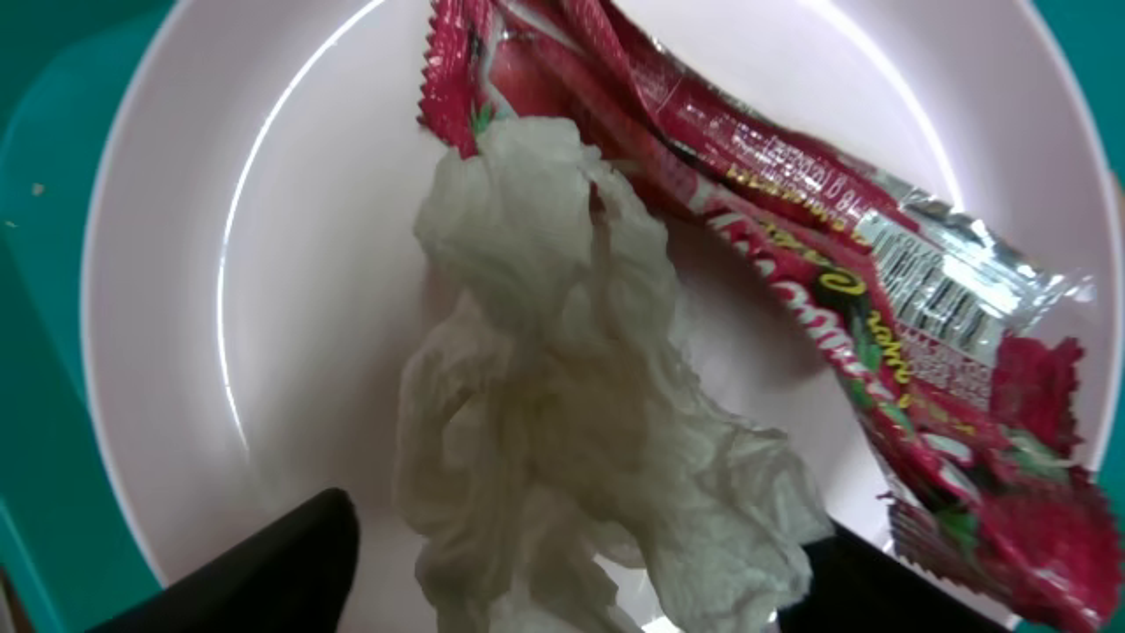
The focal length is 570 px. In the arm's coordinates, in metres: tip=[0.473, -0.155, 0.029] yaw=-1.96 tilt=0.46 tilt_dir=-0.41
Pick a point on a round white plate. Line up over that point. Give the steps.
Round white plate: pixel (268, 298)
Spot straight below the gripper: (558, 520)
Gap right in the image ≈ -0.058 m
Gap up in the image ≈ 0.037 m
Image right, in the arm's axes = (cos(yaw), sin(yaw)) = (cos(-1.96), sin(-1.96)) = (-0.379, -0.925)
Image up, in the arm's axes = (-sin(yaw), cos(yaw)) = (0.925, -0.379)
Move = gap right · image right + gap up · image up = -0.058 · (-0.379, -0.925) + 0.037 · (0.925, -0.379) = (0.056, 0.040) m
New position = tip + move = (0.473, -0.155) + (0.056, 0.040) = (0.529, -0.115) m
Length of the move = √(0.056² + 0.040²) = 0.069 m
Lined up before the move (within 0.02 m)? 0.069 ≥ 0.02, so no
